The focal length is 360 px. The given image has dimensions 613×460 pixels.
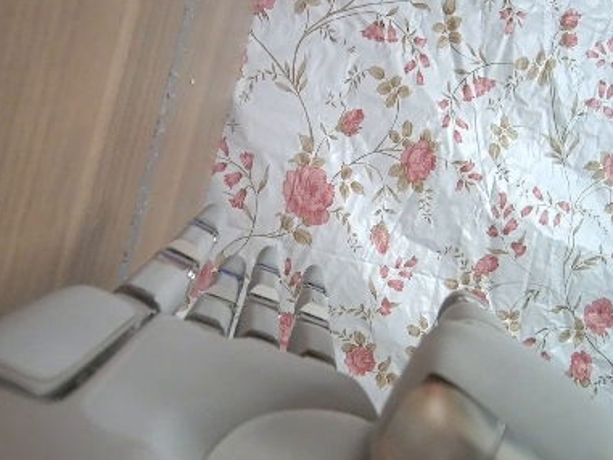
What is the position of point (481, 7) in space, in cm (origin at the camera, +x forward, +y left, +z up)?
(58.1, -26.6, 31.2)

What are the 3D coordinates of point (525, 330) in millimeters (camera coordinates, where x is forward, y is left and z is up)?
(605, -365, -157)

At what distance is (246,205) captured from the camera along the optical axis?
0.519m

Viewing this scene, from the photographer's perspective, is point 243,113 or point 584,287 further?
point 584,287

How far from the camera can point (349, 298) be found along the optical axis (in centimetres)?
54.6

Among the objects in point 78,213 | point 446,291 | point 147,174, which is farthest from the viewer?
point 446,291

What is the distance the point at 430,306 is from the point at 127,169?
1.626 ft

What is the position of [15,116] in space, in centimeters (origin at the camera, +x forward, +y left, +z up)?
(11.3, 9.3, 3.3)

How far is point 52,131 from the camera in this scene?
13.3 cm

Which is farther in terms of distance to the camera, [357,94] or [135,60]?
[357,94]

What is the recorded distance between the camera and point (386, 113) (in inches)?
22.04

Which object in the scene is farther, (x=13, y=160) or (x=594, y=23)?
(x=594, y=23)

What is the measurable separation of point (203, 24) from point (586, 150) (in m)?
0.633

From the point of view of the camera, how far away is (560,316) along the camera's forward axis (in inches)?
24.11

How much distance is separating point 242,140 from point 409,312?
35.2 centimetres

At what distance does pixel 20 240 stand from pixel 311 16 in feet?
1.676

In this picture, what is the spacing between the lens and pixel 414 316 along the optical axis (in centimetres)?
56.6

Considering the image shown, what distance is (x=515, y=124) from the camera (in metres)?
0.599

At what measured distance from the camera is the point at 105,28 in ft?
0.503

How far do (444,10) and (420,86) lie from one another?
111 mm

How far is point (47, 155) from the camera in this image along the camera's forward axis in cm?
13.4

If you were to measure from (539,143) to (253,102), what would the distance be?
46.3cm

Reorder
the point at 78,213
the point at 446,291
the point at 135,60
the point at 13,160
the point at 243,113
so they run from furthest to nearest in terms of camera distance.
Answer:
the point at 446,291
the point at 243,113
the point at 135,60
the point at 78,213
the point at 13,160
